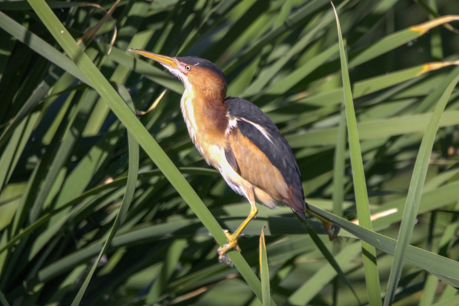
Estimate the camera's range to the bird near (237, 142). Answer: 23.0 in.
